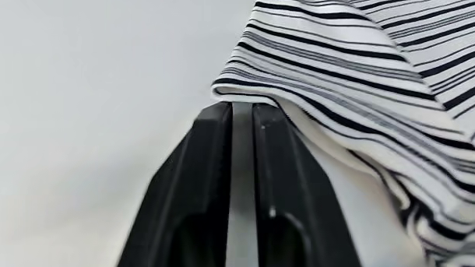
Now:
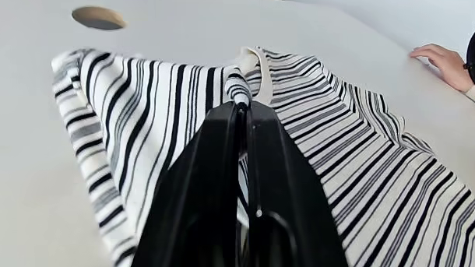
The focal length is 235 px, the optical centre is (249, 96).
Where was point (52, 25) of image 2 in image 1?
out of view
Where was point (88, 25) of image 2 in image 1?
out of view
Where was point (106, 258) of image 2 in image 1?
moved
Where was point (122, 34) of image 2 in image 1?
out of view
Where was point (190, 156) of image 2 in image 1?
on the gripper
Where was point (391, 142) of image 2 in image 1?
out of view
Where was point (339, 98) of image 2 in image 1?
out of view
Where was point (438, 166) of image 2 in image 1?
out of view
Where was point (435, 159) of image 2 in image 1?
out of view
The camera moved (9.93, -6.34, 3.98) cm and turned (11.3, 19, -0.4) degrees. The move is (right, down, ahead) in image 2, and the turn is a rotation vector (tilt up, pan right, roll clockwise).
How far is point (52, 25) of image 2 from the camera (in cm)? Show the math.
Match in image 1: out of view, so can't triangulate
Depth by eye ≈ 20.5 cm
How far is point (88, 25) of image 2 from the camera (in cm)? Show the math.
Match in image 1: out of view, so can't triangulate
Depth by eye ≈ 22.5 cm
